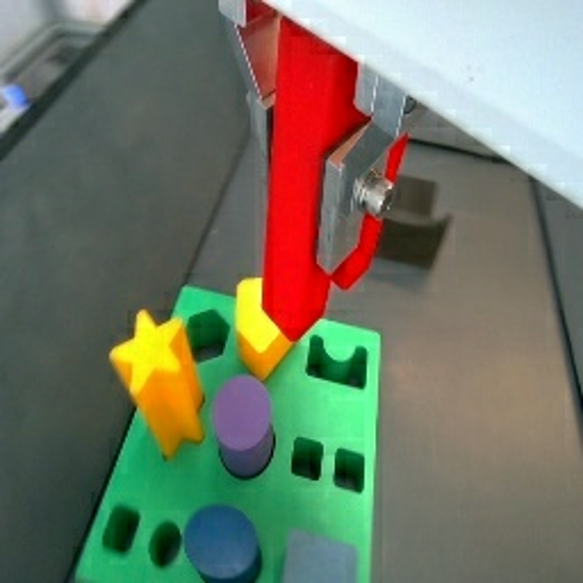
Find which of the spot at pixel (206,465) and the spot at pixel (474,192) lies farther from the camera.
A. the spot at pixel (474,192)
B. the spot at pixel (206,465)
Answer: A
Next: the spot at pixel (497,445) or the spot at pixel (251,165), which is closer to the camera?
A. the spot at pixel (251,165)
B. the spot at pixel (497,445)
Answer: B
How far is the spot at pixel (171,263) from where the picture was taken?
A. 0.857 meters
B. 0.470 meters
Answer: B
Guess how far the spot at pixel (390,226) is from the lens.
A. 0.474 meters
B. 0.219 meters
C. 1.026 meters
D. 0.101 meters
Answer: A
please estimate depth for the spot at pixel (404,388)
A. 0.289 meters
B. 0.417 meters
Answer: B
